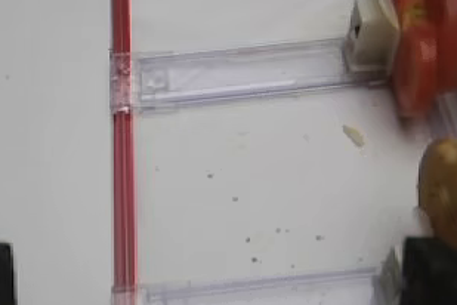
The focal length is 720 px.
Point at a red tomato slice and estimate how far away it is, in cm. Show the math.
Position in the image: (414, 76)
Edge pixels: (414, 25), (414, 116)
Apparent size = 116 - 25 = 91 px
Actual size: about 4.4 cm
Distance = focal length * actual size / apparent size = 720 * 4.4 / 91 = 34.8 cm
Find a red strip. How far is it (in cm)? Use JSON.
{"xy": [124, 215], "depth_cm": 36.4}
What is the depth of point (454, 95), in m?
0.387
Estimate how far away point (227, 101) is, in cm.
39.8
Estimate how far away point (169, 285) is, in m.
0.342
